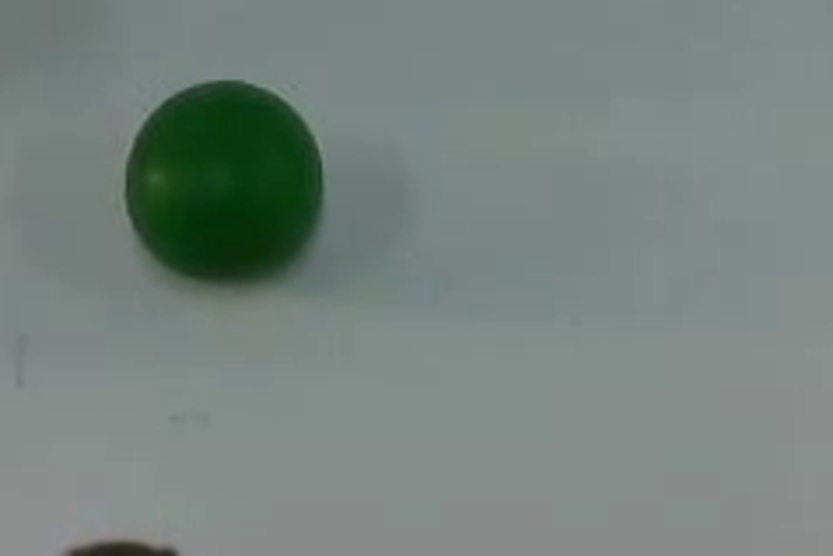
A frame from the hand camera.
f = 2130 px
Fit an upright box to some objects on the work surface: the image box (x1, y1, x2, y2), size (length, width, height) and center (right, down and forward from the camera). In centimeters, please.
green ball: [126, 80, 322, 280]; [4.2, 3.2, 3.6]; [-4.1, -1.7, 46.5] cm

